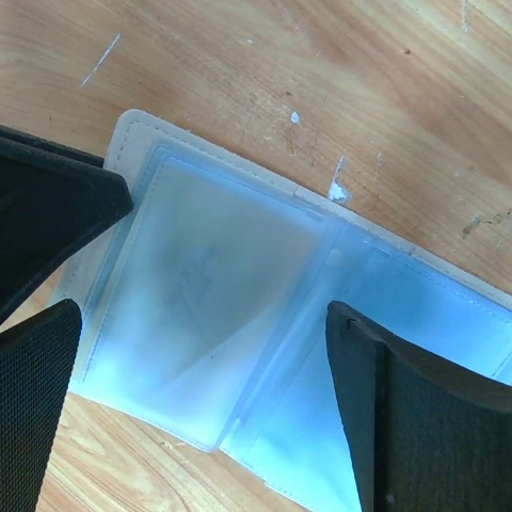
What is the remaining forward travel for the fingers to reach the card holder near (204, 287)? No need to be exact.

13mm more.

